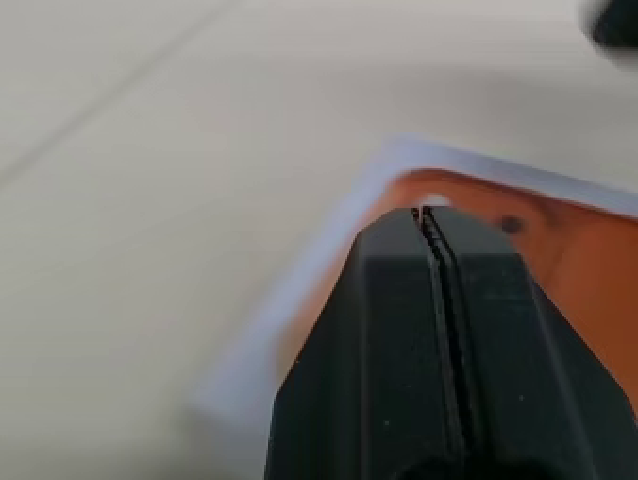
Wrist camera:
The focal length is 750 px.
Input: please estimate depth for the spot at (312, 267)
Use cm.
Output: 22.3 centimeters.
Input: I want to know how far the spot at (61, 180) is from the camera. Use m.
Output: 0.267 meters.
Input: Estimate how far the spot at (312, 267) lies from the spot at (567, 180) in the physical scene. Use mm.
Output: 94 millimeters.
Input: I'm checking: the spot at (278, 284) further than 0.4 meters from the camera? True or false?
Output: False.
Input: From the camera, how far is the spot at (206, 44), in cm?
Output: 35.3 centimeters.
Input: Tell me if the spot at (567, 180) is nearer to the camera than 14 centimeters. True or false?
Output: False.
